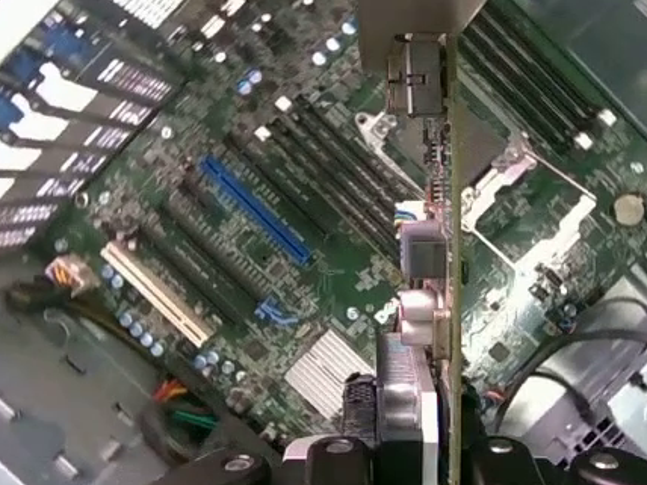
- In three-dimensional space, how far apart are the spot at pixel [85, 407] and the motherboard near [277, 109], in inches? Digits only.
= 7.9
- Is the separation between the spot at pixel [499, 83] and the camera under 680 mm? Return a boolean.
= true
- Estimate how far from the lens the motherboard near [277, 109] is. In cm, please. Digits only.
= 37.5
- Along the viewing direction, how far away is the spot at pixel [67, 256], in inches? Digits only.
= 15.7
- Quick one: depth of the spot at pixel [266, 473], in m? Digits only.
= 0.101
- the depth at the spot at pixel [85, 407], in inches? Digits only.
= 12.8
